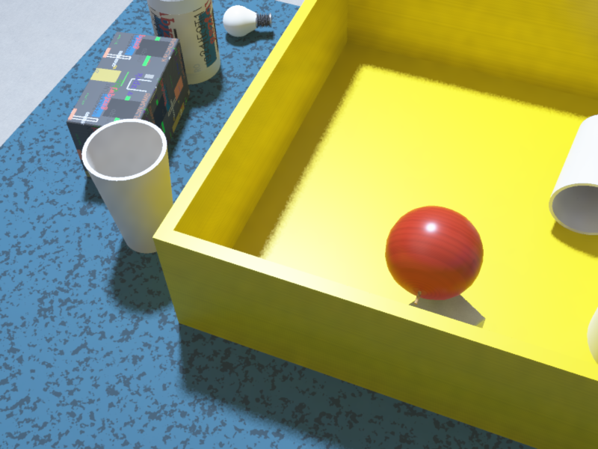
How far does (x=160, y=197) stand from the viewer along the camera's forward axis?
2.052ft

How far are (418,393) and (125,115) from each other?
0.35 m

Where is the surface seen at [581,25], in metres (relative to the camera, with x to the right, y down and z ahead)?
(0.271, -0.190, 0.721)

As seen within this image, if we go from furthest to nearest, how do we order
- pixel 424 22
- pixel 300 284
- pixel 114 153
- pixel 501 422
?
pixel 424 22, pixel 114 153, pixel 501 422, pixel 300 284

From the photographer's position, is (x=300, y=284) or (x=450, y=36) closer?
(x=300, y=284)

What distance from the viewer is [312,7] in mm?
697

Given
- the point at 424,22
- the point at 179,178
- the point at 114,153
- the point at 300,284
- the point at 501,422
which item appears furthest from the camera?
the point at 424,22

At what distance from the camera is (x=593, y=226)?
672mm

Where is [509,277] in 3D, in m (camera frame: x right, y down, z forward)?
(0.181, 0.045, 0.649)

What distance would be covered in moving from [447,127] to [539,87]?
4.60 inches

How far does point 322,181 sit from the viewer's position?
2.367 ft

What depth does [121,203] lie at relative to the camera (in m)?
0.61

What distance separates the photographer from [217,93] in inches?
31.70

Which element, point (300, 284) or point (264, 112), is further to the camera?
point (264, 112)

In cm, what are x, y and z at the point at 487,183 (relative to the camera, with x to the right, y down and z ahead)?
(17.9, -3.9, 71.4)

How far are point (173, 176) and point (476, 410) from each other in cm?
36.2

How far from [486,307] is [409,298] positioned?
0.06 metres

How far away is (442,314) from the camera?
0.58 m

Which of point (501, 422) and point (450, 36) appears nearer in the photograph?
point (501, 422)

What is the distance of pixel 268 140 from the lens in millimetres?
687

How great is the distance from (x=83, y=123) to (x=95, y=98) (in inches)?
1.28

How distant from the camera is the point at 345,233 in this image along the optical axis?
682mm

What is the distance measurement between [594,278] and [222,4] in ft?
1.73
